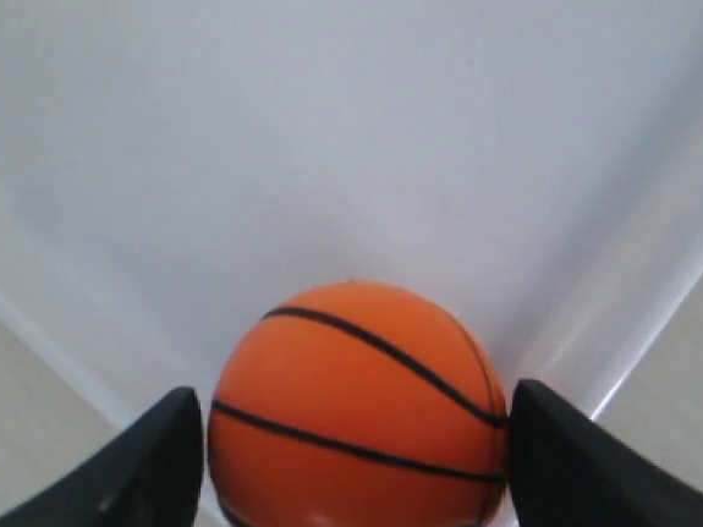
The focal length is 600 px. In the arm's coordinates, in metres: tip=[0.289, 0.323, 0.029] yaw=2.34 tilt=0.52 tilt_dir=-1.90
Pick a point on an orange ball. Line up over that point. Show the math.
Orange ball: at (353, 364)
Going straight down, the gripper lands at: (363, 436)
Offset right in the picture ≈ 0.003 m
Offset up in the picture ≈ 0.016 m
Picture right, in the arm's axes = (cos(yaw), sin(yaw)) = (cos(2.34), sin(2.34)) = (-0.696, 0.718)
Picture up, in the arm's axes = (-sin(yaw), cos(yaw)) = (-0.718, -0.696)
Move = offset right × picture right + offset up × picture up = 0.003 × (-0.696, 0.718) + 0.016 × (-0.718, -0.696) = (-0.014, -0.009) m
Target = tip + move = (0.289, 0.323) + (-0.014, -0.009) = (0.275, 0.314) m
Length of the move = √((-0.014)² + (-0.009)²) = 0.017 m
Lined up to begin with (within 0.02 m)? 0.017 < 0.02, so yes
